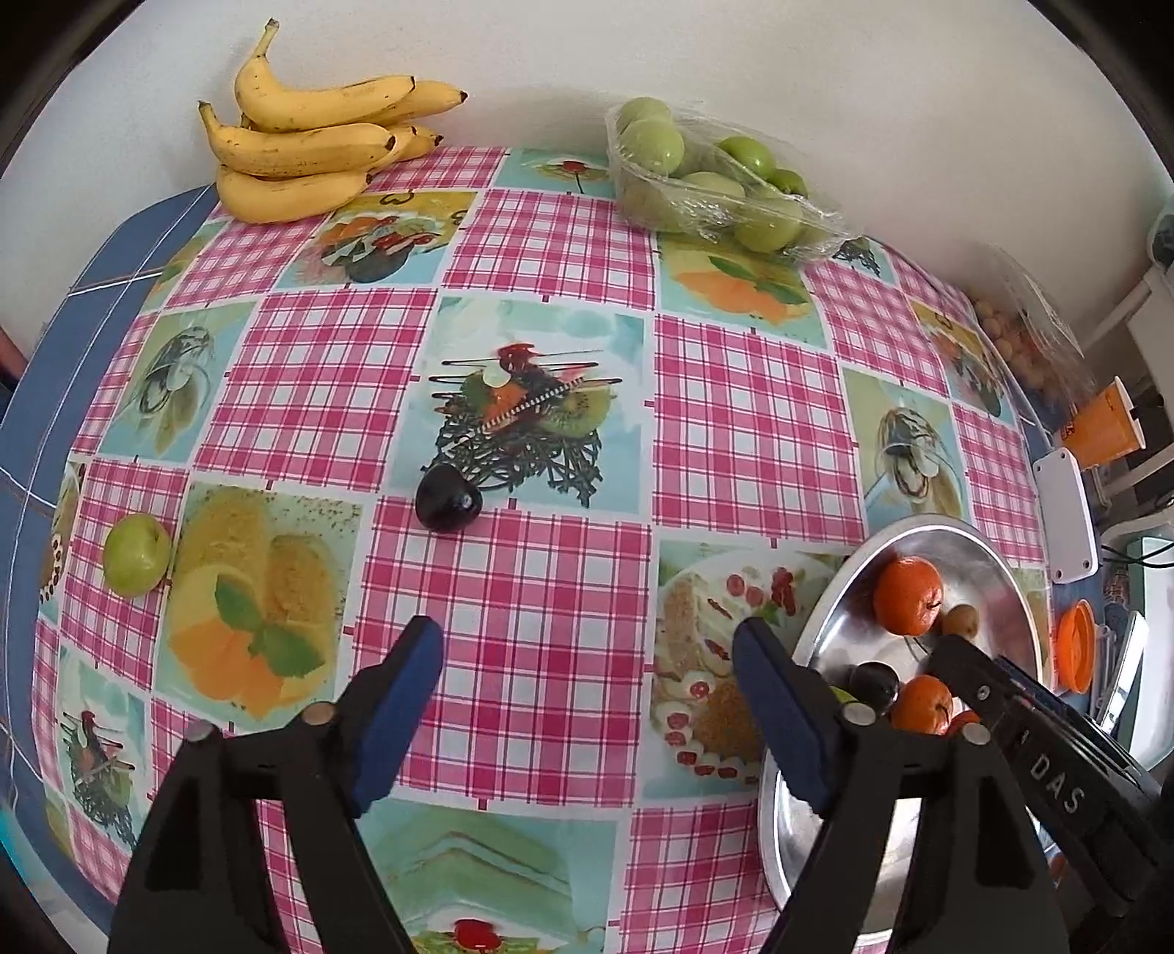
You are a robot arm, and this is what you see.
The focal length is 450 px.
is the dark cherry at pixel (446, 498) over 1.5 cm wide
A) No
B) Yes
B) Yes
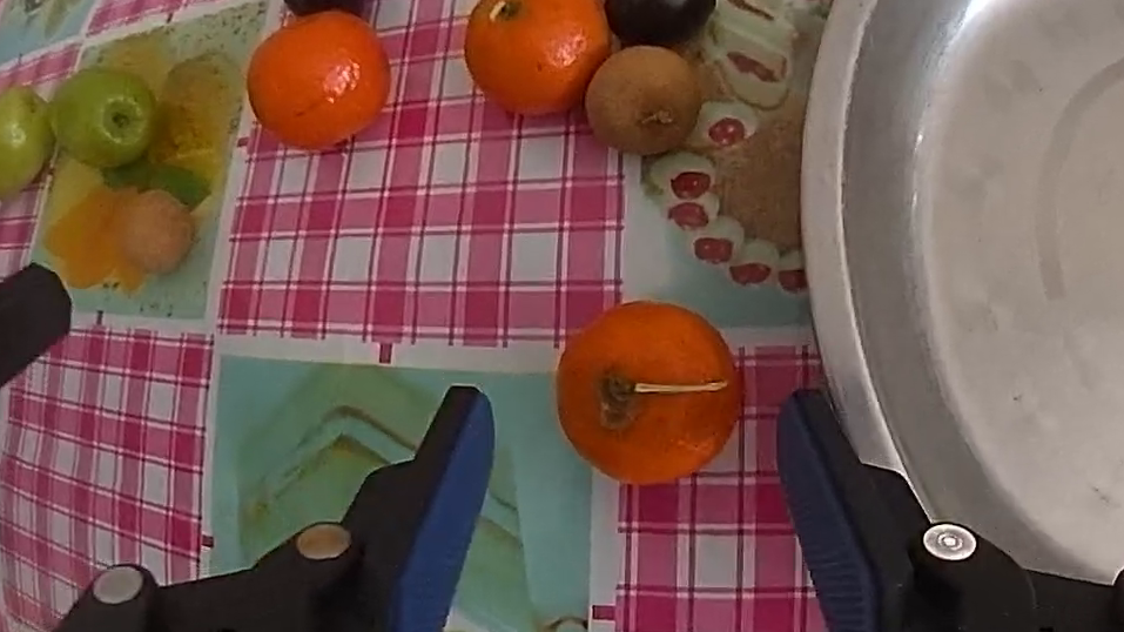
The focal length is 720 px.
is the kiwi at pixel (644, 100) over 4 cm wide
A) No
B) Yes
A) No
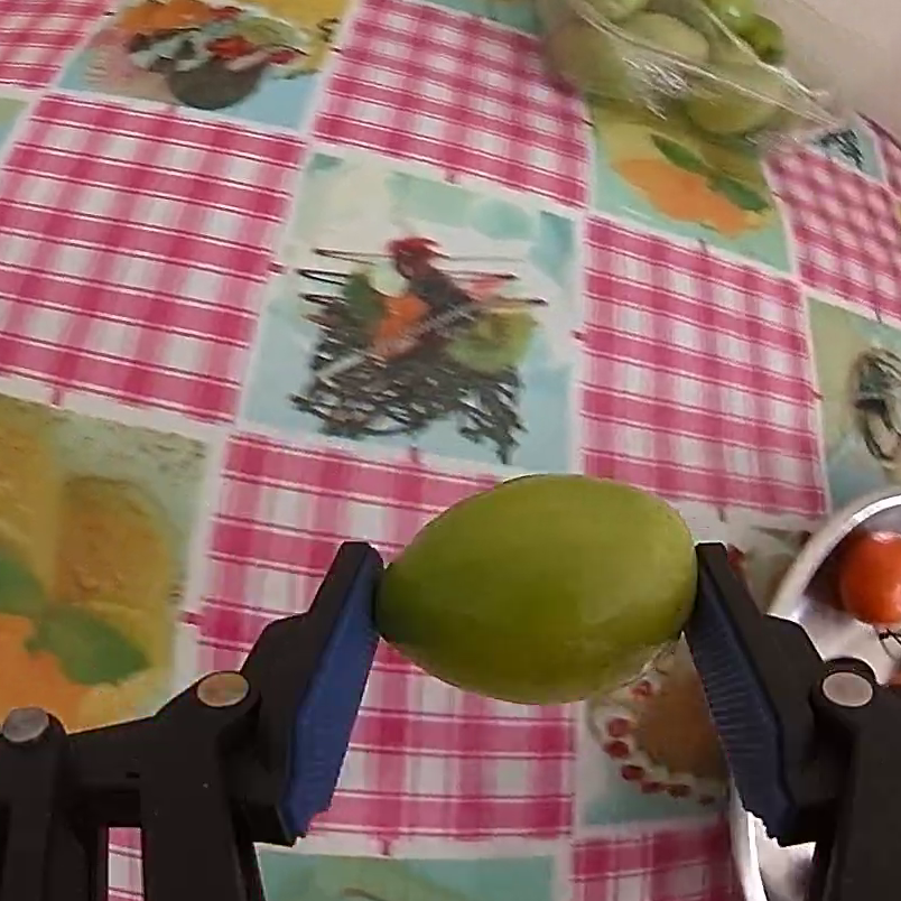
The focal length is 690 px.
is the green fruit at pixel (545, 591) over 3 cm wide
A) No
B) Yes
B) Yes
